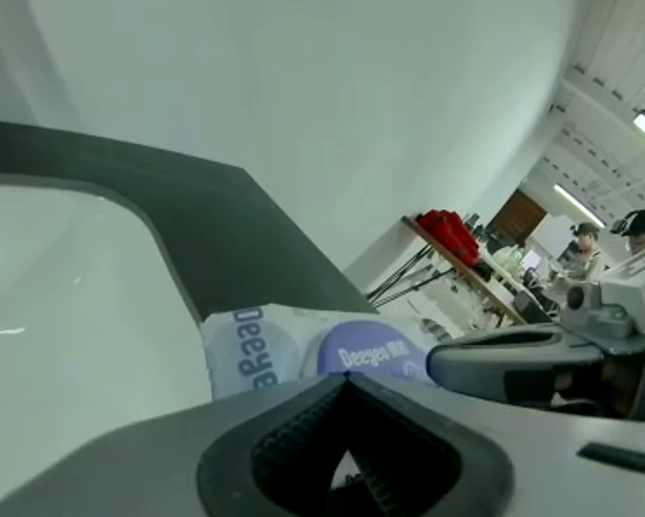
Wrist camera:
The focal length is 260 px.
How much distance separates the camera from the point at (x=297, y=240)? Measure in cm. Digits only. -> 31.2
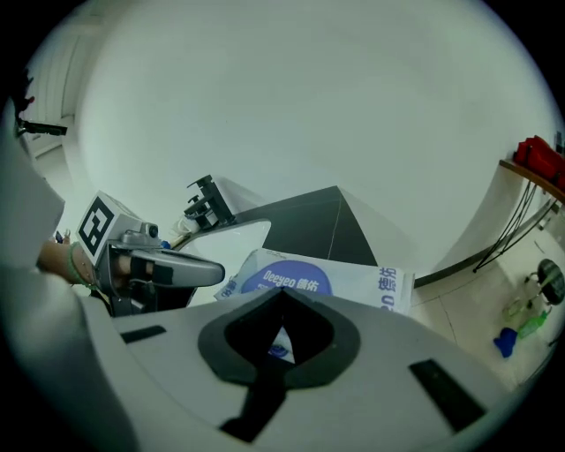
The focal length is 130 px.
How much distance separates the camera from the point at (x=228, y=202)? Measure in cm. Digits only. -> 49.4
